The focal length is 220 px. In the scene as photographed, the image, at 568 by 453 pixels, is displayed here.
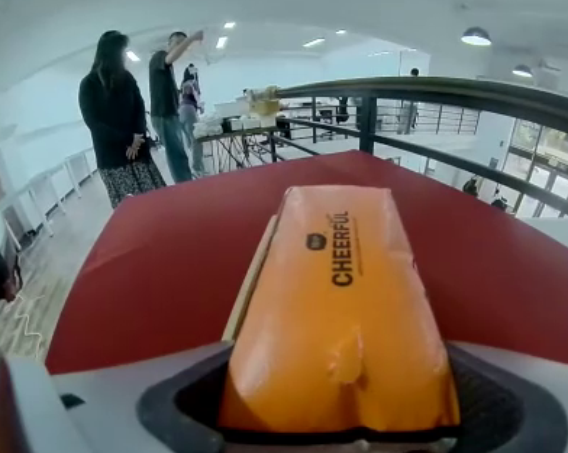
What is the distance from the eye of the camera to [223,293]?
26.7 cm

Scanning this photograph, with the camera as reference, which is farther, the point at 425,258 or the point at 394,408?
the point at 425,258

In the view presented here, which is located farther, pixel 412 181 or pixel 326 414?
pixel 412 181

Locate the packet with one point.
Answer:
(335, 293)

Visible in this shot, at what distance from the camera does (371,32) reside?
313.5 cm

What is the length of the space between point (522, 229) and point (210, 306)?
0.579m

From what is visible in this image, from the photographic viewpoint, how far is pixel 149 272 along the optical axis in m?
0.318

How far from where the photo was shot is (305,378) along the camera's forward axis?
0.230 feet

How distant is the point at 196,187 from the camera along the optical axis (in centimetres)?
60.4

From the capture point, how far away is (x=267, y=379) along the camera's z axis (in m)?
0.072

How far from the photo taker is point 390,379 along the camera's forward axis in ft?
0.208

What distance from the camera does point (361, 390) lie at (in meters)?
0.063

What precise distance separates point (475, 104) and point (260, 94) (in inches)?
63.43

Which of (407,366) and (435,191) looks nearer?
(407,366)

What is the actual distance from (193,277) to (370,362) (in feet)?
0.917

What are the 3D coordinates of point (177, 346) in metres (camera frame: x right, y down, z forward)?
(-0.116, 0.123, 0.209)

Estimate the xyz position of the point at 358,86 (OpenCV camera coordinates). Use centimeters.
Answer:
(28.5, -59.5, 78.6)

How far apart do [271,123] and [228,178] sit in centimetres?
122.3
